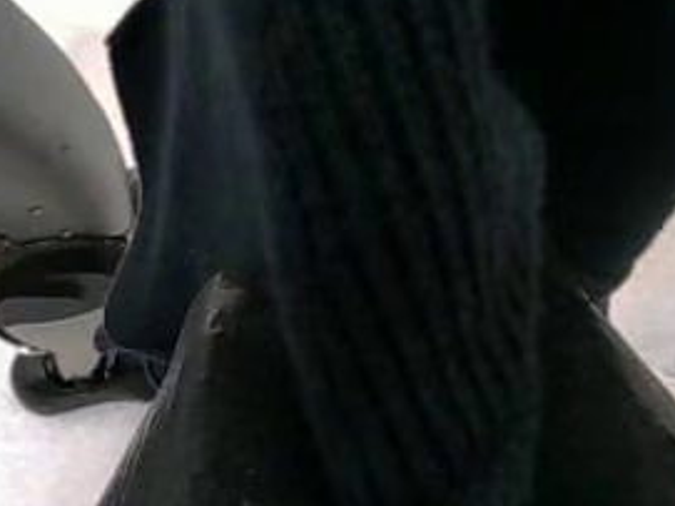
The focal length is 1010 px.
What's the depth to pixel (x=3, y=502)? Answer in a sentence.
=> Pixel (x=3, y=502) sits 0.77 metres from the camera.
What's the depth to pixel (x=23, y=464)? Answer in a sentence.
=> Pixel (x=23, y=464) sits 0.78 metres from the camera.
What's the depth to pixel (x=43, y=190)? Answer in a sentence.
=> Pixel (x=43, y=190) sits 0.39 metres from the camera.
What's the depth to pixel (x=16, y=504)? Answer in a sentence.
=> Pixel (x=16, y=504) sits 0.77 metres from the camera.
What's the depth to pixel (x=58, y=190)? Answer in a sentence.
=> Pixel (x=58, y=190) sits 0.39 metres from the camera.
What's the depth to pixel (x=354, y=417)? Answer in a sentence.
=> Pixel (x=354, y=417) sits 0.06 metres from the camera.
